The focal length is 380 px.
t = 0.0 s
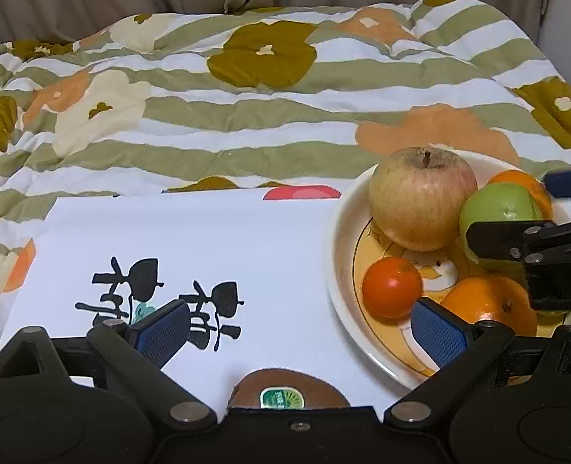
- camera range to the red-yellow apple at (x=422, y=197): 210 millimetres.
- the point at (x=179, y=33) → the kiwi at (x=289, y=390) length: 1025 millimetres.
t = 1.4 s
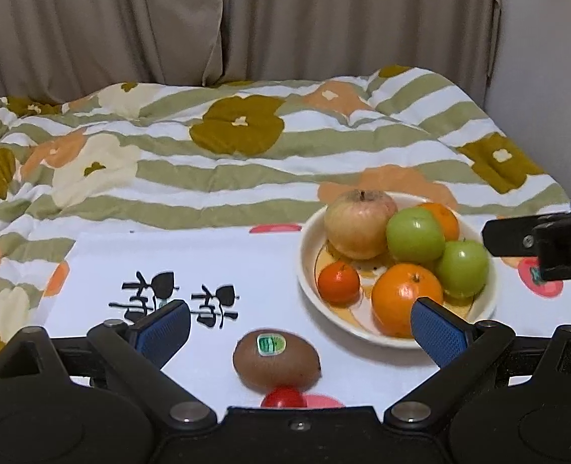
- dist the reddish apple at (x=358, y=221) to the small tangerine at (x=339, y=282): 58 millimetres.
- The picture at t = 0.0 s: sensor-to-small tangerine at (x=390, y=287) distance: 207 millimetres.
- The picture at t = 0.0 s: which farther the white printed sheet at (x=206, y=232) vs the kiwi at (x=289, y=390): The white printed sheet.
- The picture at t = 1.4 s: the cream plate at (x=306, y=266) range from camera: 346 millimetres.
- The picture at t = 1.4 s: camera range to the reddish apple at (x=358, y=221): 334 millimetres.
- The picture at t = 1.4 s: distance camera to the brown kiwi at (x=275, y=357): 261 millimetres.
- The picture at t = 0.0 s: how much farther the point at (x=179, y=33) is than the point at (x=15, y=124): 158 millimetres.
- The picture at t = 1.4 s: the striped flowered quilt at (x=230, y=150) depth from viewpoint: 909 millimetres.
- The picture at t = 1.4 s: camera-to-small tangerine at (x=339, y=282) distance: 319 millimetres.
